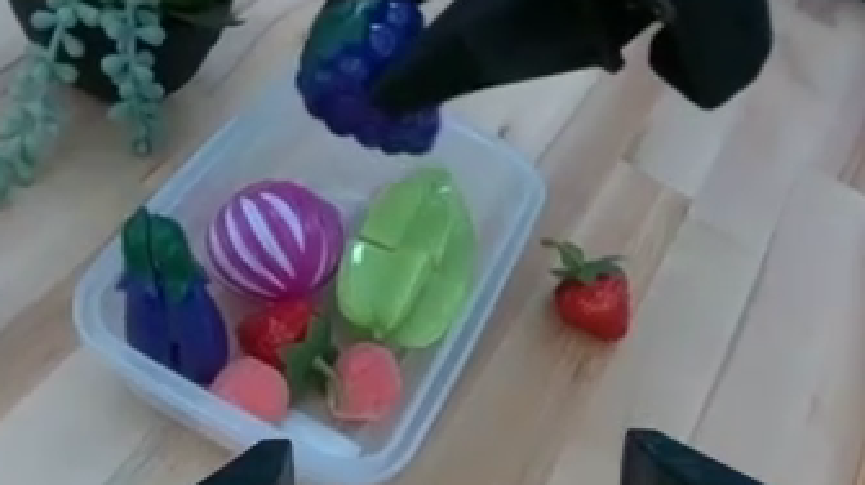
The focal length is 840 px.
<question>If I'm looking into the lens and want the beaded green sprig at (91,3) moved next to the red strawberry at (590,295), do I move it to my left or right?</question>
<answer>left</answer>
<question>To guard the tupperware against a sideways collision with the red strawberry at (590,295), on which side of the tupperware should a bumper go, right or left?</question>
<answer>right</answer>
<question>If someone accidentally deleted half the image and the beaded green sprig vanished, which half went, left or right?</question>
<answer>left</answer>
